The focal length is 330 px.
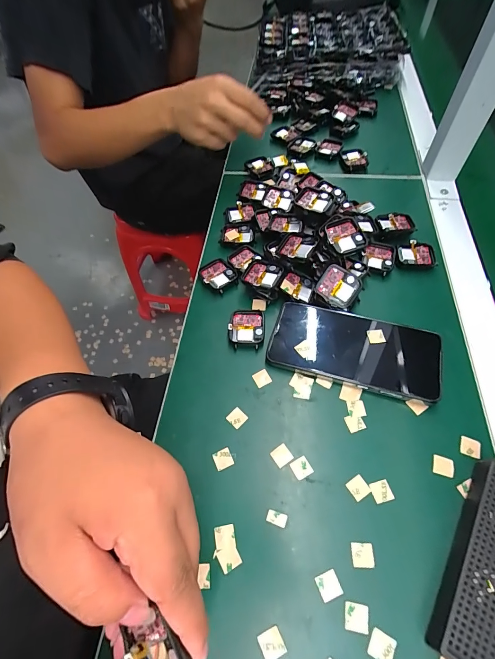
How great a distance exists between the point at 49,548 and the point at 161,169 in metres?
0.719

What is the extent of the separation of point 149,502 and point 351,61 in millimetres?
792

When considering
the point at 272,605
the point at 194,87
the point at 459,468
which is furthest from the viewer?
the point at 194,87

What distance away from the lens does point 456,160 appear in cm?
44.7

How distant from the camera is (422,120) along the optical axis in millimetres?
584

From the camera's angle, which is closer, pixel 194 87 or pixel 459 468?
pixel 459 468

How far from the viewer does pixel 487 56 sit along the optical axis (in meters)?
0.355

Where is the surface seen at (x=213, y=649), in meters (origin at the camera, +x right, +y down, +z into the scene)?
(-0.024, 0.221, 0.226)

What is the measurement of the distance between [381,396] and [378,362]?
0.033 metres

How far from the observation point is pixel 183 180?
733 mm

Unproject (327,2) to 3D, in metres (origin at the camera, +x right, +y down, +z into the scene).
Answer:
(0.187, -0.766, 0.768)

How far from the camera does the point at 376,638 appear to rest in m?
0.223

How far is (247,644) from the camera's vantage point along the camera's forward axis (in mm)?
226

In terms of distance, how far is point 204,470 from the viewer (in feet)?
0.941

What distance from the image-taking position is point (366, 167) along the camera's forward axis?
494mm

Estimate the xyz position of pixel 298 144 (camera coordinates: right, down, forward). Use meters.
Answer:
(0.083, -0.301, 0.534)

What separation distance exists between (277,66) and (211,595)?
2.650ft

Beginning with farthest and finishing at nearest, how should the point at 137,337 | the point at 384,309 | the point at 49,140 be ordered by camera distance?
the point at 137,337
the point at 49,140
the point at 384,309

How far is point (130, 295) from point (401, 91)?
1078 millimetres

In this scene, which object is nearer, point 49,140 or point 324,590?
point 324,590

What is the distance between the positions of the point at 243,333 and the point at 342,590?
0.230 m

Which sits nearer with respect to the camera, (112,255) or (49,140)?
(49,140)

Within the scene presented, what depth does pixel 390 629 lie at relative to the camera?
0.225m
